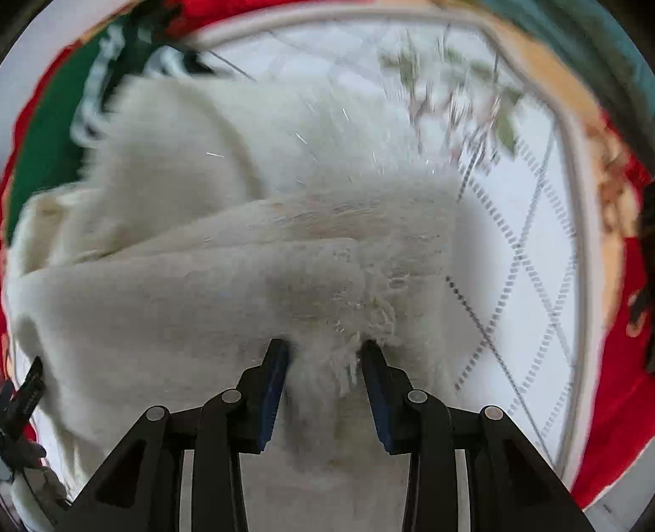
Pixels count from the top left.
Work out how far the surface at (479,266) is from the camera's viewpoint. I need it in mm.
111 mm, roughly.

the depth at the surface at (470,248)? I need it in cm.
11 cm or so.

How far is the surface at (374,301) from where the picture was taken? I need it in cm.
The depth is 11 cm.

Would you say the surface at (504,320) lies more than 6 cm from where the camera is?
yes

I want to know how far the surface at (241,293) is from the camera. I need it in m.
The depth is 0.11 m.

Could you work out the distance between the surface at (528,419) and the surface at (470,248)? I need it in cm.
Looks like 11 cm.

